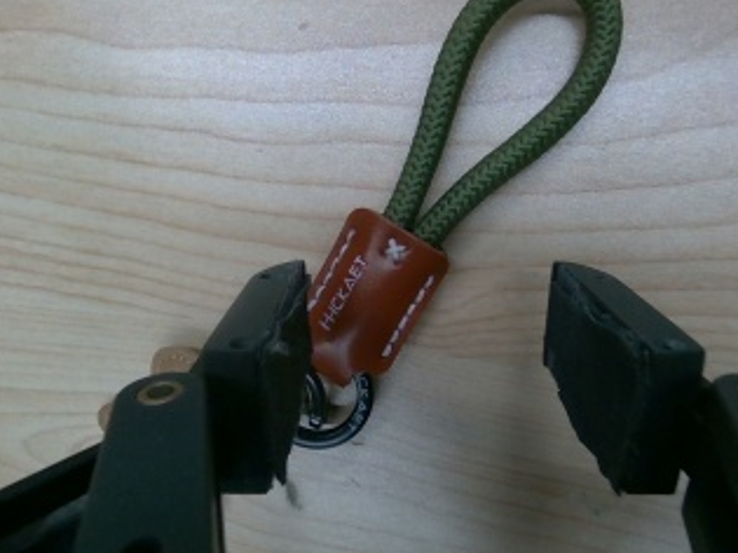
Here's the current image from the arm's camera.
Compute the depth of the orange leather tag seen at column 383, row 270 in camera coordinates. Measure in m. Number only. 0.111
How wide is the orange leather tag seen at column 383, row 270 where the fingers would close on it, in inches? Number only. 1.0
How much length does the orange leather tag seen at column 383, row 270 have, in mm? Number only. 37
